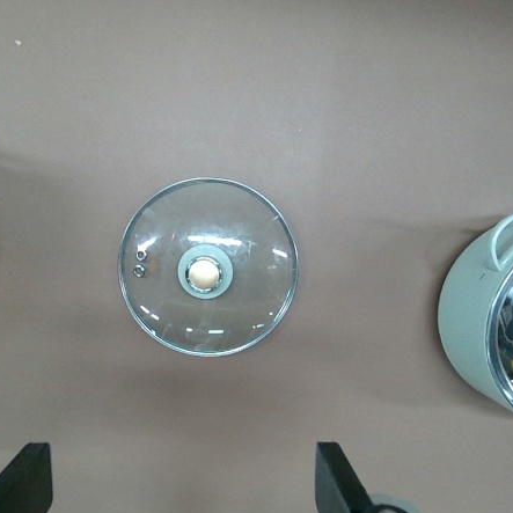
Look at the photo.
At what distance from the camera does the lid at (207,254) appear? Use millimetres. around 566 millimeters
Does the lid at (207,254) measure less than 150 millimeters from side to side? no
